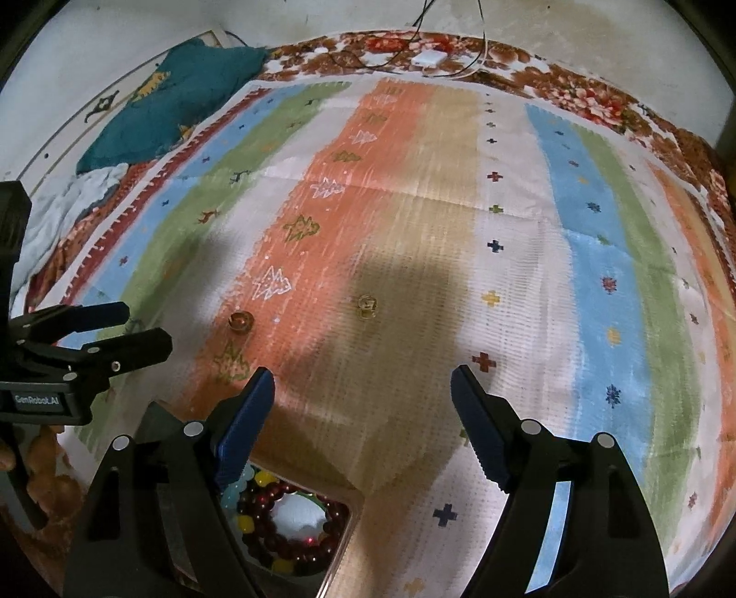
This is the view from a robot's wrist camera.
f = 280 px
From this vantage point, how far off is pixel (x=217, y=244) (millimeters)? Format: JSON Answer: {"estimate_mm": 281}
Tell me how far into the scene pixel (x=581, y=359) sits, measured from the camera. (in millimeters) Format: JSON Answer: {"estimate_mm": 186}
I want to know how far pixel (x=341, y=134) is from the camera. (in millimeters) Format: JSON Answer: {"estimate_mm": 378}
Work out whether pixel (x=305, y=97) or pixel (x=489, y=319) is the more distant one. Format: JSON Answer: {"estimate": "pixel (x=305, y=97)"}
